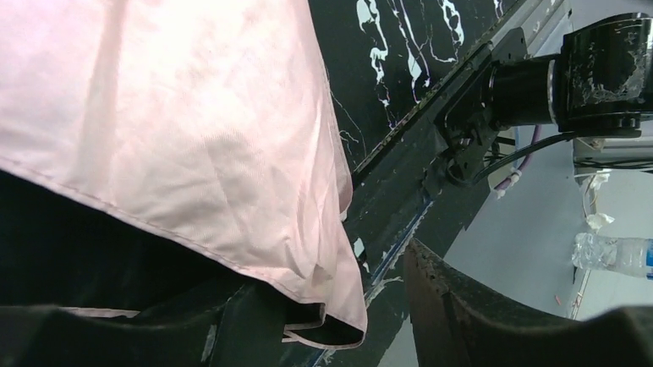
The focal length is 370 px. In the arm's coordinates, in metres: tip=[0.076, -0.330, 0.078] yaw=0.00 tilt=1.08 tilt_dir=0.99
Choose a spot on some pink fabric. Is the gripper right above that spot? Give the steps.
Pink fabric: at (167, 120)
Spot straight below the gripper: (260, 231)
Error right in the picture ≈ -0.066 m
Error up in the picture ≈ 0.043 m
Picture right, in the arm's axes = (cos(yaw), sin(yaw)) = (cos(0.00), sin(0.00)) = (1.000, 0.000)
Picture up, in the arm's axes = (-sin(yaw), cos(yaw)) = (0.000, 1.000)
Move = error right × picture right + error up × picture up = -0.066 × (1.000, 0.000) + 0.043 × (0.000, 1.000) = (-0.066, 0.043) m
New position = tip + move = (0.076, -0.330) + (-0.066, 0.043) = (0.010, -0.287) m
Length of the move = √((-0.066)² + 0.043²) = 0.079 m
Lined up (within 0.02 m)? 0.079 ≥ 0.02, so no
